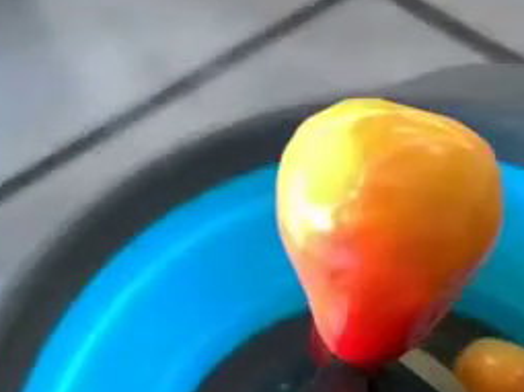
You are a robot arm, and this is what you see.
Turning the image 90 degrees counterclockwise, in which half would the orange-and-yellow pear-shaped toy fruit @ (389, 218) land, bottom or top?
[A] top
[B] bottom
[A] top
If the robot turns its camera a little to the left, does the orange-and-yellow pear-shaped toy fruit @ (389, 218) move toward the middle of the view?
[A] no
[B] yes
[A] no
